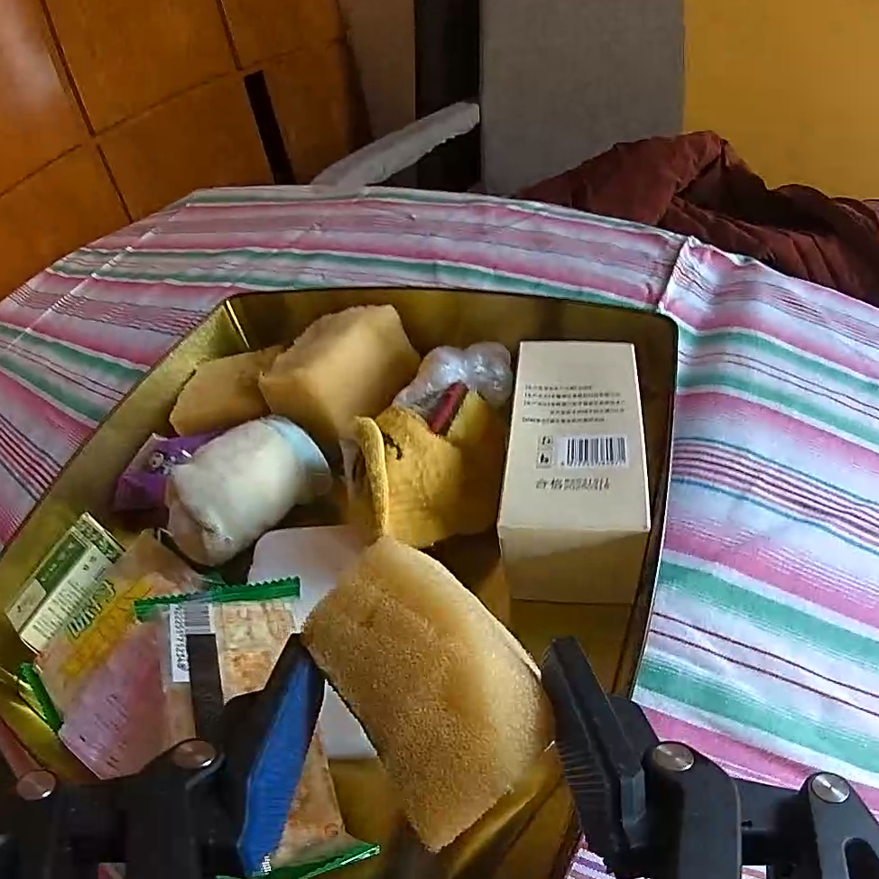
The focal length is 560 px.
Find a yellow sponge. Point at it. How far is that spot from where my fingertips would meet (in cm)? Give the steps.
Where the fingertips would meet: pixel (433, 656), depth ≈ 12.9 cm
Yellow sponge: pixel (449, 703), depth ≈ 9.4 cm
Forward = object depth - fingertip depth = 9.4 - 12.9 = -3.5 cm
Right of the fingertips ≈ 0.3 cm
Down from the fingertips ≈ -0.1 cm
Total distance = sqrt(forward^2 + right^2 + down^2) = sqrt((-3.5)^2 + 0.3^2 + (-0.1)^2) = 3.5 cm
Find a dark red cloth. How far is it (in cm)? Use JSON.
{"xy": [846, 251], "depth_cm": 36.4}
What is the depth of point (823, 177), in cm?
58.0
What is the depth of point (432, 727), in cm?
9.4
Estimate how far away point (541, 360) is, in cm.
22.2
